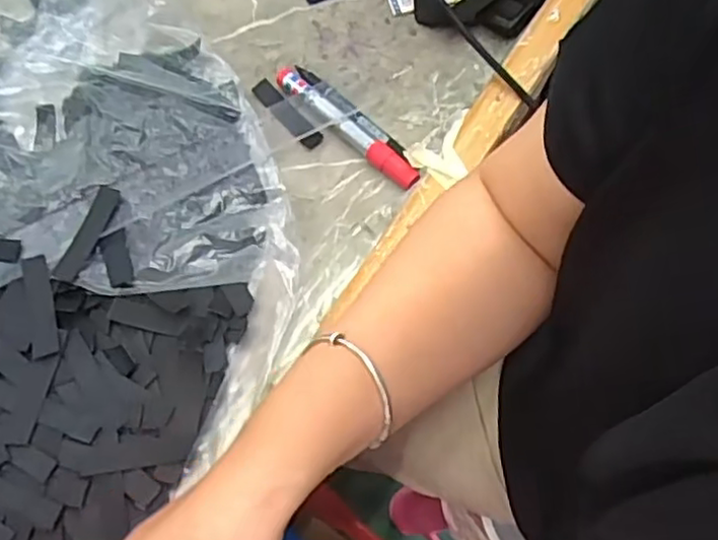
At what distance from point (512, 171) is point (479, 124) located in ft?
0.419

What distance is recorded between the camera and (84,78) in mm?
505

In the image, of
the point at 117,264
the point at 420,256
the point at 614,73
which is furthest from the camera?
the point at 117,264

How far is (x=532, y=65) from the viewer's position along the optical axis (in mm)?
497

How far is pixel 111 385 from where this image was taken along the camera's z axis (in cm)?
42.7

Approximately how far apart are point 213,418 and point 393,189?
19.7cm

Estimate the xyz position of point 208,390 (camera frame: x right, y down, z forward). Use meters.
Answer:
(-0.093, 0.074, 0.429)

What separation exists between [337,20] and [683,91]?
372mm

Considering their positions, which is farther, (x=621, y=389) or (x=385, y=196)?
(x=385, y=196)

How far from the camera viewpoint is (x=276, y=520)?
0.302 metres

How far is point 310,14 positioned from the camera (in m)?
0.554

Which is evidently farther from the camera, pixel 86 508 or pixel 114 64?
pixel 114 64

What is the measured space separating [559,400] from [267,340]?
0.602ft

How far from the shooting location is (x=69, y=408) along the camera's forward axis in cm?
41.9

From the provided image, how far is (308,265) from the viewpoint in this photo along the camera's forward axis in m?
0.468

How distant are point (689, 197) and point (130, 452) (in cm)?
33.4

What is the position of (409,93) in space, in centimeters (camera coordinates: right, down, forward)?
(3.8, -13.3, 52.2)

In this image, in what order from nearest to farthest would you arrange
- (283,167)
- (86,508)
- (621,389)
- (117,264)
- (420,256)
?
(621,389)
(420,256)
(86,508)
(117,264)
(283,167)

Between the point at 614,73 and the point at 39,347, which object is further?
the point at 39,347

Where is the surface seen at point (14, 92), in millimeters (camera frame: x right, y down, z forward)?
(-247, -127, 497)

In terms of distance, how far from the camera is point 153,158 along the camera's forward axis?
49.2 cm

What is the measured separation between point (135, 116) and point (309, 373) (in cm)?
26.9

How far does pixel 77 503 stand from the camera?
0.403 m
